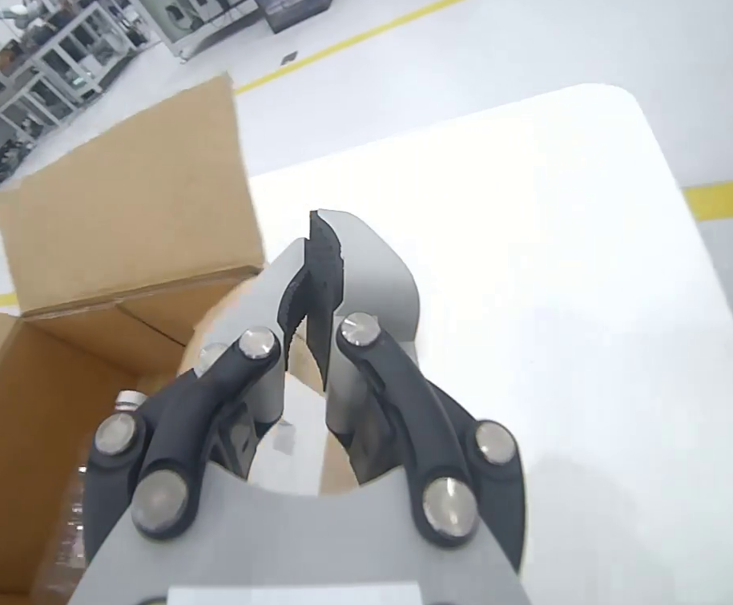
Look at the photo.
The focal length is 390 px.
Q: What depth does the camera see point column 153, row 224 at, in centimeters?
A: 26.3 cm.
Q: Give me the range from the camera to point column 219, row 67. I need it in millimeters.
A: 2608 mm.
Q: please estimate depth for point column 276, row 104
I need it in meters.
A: 1.964 m.
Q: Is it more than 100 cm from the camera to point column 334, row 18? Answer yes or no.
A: Yes.
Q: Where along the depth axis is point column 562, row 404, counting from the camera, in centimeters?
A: 28.2 cm.
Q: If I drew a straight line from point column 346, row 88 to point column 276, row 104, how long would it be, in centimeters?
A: 45.5 cm.
